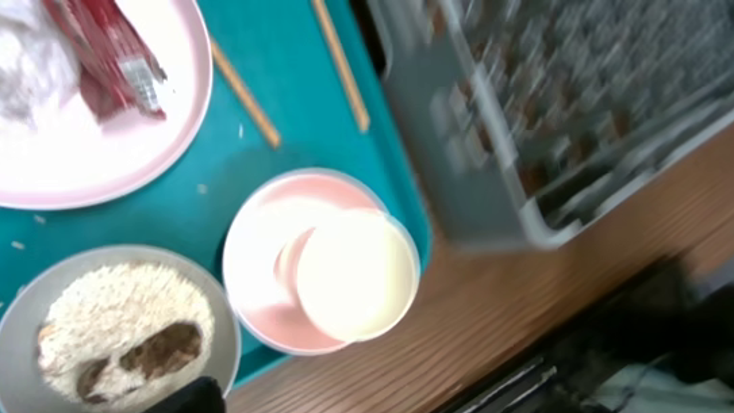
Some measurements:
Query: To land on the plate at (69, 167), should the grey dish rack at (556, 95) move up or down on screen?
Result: down
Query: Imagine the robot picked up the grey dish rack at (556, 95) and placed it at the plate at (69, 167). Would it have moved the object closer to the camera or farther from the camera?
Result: closer
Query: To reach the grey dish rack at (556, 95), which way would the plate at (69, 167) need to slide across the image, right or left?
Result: right
